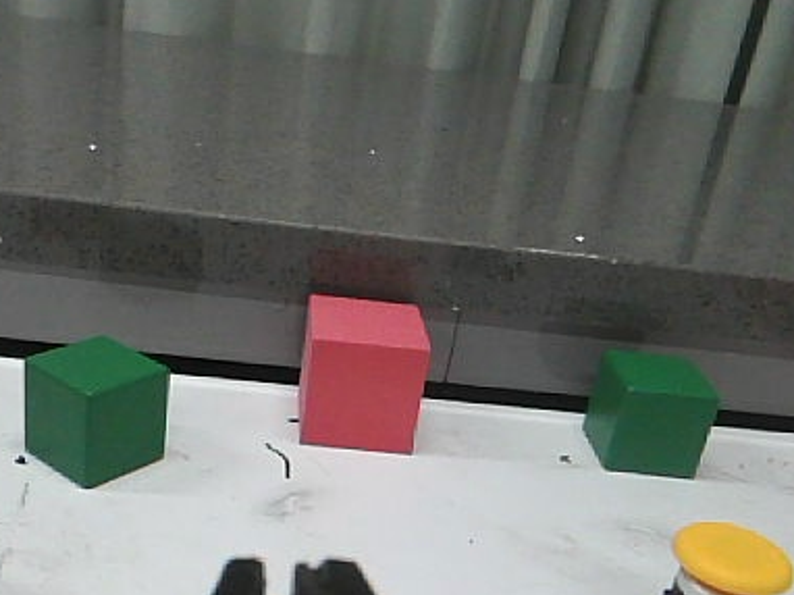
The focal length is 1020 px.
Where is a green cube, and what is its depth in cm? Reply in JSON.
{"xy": [96, 396], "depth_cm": 44.5}
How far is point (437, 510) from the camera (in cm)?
48.2
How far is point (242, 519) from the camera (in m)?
0.456
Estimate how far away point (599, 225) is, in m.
0.613
